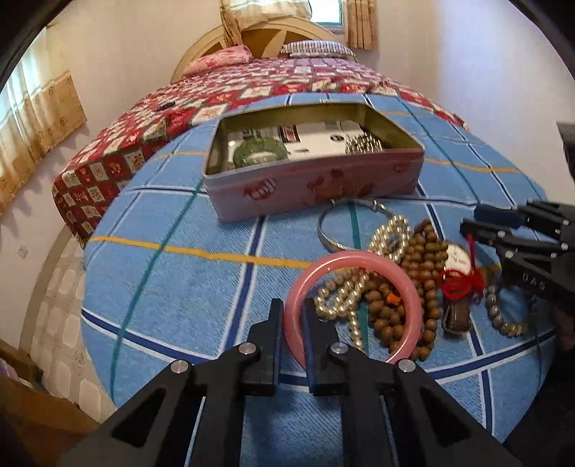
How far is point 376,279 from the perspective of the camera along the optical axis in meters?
0.128

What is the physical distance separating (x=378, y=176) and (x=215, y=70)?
74.60 inches

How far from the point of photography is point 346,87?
44.9 centimetres

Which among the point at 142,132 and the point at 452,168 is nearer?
the point at 452,168

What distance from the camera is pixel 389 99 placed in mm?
357

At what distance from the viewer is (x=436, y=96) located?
4.382ft

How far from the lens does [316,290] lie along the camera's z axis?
14.1 centimetres

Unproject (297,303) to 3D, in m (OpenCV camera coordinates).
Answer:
(0.004, 0.030, 0.119)

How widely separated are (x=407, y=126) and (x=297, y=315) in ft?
1.132

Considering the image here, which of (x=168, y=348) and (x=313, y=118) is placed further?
(x=313, y=118)

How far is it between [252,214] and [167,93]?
1.375 meters

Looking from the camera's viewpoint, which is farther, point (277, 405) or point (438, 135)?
point (438, 135)

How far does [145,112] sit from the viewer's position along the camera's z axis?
67.9 centimetres

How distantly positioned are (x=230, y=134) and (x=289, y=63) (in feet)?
4.434

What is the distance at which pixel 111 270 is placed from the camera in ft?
0.463

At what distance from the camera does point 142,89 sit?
1660 millimetres

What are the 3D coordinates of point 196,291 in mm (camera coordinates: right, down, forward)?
(-63, 30, 138)

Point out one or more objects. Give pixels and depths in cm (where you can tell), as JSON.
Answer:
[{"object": "green bangle", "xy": [259, 153]}, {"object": "pink bangle", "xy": [359, 257]}, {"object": "metal bead bracelet", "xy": [363, 144]}, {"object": "blue checked cloth", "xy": [180, 287], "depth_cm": 13.9}, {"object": "open pink tin", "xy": [323, 187], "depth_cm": 17.6}, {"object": "thin silver bangle", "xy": [334, 244]}]
